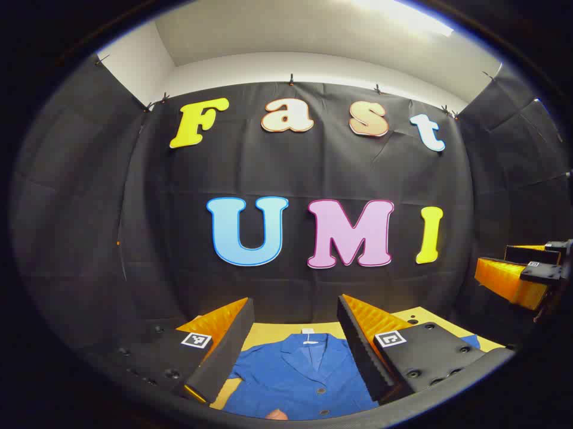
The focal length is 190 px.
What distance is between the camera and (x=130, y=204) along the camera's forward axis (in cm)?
70.9

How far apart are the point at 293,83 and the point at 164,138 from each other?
0.751 meters

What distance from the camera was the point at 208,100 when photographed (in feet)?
2.576

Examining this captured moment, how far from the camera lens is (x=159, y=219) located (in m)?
0.756

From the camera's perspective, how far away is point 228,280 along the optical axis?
730mm

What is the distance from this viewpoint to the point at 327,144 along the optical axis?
733 millimetres

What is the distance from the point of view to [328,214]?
2.367ft

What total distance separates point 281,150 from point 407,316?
1.011 m

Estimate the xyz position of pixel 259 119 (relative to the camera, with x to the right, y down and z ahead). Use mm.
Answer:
(-129, -498, 776)

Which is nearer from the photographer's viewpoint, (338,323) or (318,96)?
(338,323)

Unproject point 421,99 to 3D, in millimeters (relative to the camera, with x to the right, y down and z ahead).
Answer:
(824, -828, 742)

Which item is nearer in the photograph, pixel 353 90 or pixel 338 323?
pixel 338 323

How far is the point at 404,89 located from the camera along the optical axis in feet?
2.506

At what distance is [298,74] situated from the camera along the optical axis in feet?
2.644

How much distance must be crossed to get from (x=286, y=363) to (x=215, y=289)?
0.475 m

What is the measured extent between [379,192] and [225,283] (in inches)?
30.46

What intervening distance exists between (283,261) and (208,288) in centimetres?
37.1

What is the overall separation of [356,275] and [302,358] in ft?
1.388

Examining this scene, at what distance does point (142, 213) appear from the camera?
0.742m

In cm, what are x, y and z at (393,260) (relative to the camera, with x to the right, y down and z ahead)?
(44.3, 21.4, 68.2)
